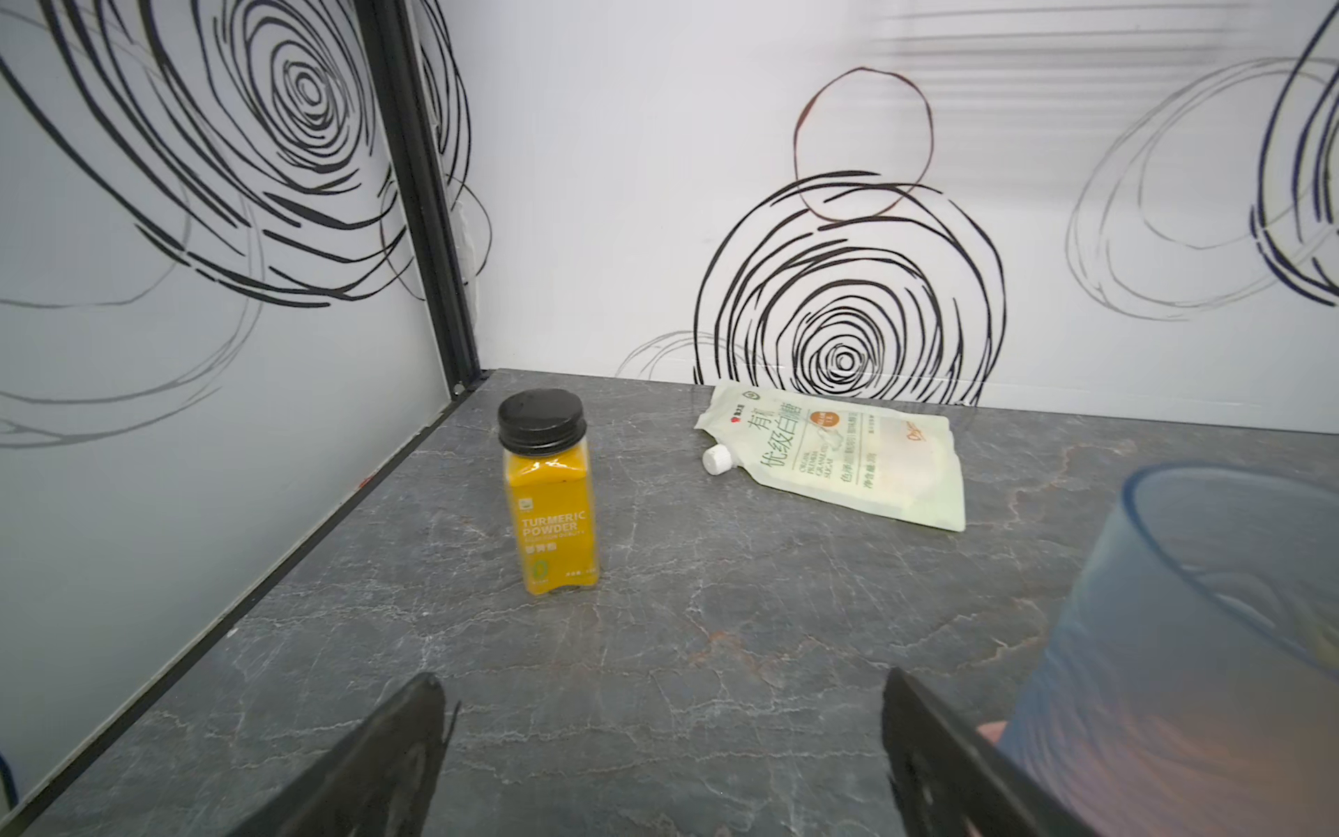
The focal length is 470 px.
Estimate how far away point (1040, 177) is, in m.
0.417
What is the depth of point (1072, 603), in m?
0.137
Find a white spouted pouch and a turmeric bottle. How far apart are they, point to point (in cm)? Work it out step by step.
White spouted pouch: pixel (862, 457), depth ≈ 36.2 cm
Turmeric bottle: pixel (541, 420), depth ≈ 22.6 cm
Offset across the image ≈ 21.3 cm
Depth offset = 36.2 − 22.6 = 13.6 cm
Distance = √(offset across the image² + depth offset²) = √(21.3² + 13.6²) = 25.3 cm
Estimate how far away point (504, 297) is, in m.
0.542
